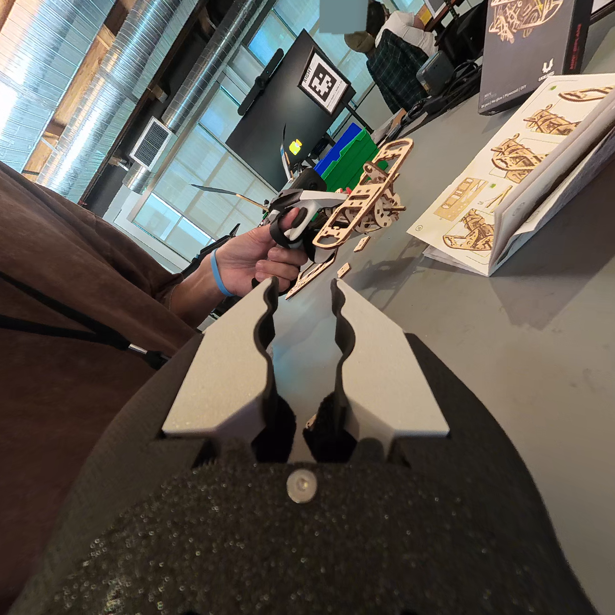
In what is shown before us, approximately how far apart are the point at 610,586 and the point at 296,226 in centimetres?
29.9

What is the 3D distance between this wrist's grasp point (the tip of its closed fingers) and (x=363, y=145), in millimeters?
604

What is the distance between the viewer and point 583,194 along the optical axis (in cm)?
17.0

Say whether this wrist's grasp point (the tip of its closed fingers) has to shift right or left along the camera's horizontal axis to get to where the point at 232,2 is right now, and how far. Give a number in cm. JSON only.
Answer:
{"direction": "left", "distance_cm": 108.4}

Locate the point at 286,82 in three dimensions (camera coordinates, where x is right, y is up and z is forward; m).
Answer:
(-0.272, 2.924, 3.348)

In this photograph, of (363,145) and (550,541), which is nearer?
(550,541)

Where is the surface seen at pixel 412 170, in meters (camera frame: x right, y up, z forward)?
(0.193, 0.253, 0.476)

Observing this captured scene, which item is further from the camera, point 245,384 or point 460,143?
point 460,143

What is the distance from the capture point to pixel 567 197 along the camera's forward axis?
158mm

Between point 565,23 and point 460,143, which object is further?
point 460,143

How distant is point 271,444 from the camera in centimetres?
25.1

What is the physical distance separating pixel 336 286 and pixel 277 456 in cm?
19.9

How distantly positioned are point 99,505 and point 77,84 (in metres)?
4.624

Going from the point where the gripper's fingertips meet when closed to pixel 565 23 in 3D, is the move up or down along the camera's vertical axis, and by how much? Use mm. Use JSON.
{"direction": "up", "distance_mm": 245}

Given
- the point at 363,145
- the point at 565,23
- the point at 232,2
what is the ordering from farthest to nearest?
1. the point at 232,2
2. the point at 363,145
3. the point at 565,23

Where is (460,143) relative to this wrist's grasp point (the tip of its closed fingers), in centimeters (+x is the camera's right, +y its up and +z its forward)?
(22.6, 22.6, 22.9)

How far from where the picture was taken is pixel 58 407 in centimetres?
21.5

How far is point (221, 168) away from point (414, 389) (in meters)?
5.798

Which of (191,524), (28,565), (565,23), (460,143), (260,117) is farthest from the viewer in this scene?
(260,117)

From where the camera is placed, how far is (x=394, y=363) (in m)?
0.082

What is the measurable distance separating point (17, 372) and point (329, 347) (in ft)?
0.928

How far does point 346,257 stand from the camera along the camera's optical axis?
1.549 feet

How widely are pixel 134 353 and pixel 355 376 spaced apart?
0.298 metres

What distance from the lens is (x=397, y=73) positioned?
7.556 ft

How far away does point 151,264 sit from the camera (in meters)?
0.442

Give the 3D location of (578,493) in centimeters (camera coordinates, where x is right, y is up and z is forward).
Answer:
(10.1, -7.0, 9.7)

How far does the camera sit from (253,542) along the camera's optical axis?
1.67 inches
